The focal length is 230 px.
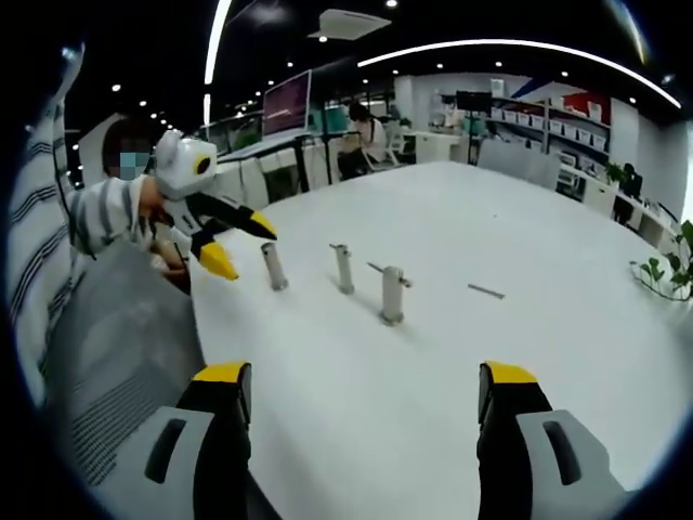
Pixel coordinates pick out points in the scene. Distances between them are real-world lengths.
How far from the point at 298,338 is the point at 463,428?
0.18m

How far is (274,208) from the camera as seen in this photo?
0.57m

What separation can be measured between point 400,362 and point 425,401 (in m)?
0.05

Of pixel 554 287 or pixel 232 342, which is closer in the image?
pixel 232 342

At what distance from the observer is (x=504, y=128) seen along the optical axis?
3.57 m

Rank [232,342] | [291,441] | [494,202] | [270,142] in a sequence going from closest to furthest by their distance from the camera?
[291,441]
[232,342]
[494,202]
[270,142]

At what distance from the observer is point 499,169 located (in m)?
0.89

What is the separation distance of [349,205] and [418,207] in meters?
0.16

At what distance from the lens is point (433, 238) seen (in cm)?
38.2

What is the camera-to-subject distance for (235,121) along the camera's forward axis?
391.6cm

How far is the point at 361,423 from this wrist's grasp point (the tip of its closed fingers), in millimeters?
71

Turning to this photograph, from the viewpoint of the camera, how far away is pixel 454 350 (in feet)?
0.67

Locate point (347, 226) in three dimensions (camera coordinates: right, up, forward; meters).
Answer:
(-0.021, 0.074, 0.442)

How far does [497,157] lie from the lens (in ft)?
2.88

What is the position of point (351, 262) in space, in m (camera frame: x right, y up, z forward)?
(-0.010, 0.004, 0.341)

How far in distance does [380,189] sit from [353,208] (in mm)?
162

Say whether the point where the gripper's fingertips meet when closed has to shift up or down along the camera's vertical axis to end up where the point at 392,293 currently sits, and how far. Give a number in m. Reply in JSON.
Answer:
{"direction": "up", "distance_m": 0.035}

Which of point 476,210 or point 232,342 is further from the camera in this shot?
point 476,210

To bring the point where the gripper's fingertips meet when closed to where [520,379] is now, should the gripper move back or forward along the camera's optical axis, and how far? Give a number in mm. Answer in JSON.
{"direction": "back", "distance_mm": 64}

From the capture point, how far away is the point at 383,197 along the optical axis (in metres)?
0.57

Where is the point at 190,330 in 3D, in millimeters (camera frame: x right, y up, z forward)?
(-236, -93, 251)

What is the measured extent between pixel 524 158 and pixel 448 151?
2.74 meters

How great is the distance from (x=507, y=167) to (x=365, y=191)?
764mm

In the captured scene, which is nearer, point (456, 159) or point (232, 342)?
point (232, 342)

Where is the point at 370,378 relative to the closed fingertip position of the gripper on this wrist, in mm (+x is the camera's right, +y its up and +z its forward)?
(8, -40, 64)

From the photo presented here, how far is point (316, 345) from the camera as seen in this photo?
0.732 feet

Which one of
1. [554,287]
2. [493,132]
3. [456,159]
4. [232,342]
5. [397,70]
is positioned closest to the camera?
[232,342]
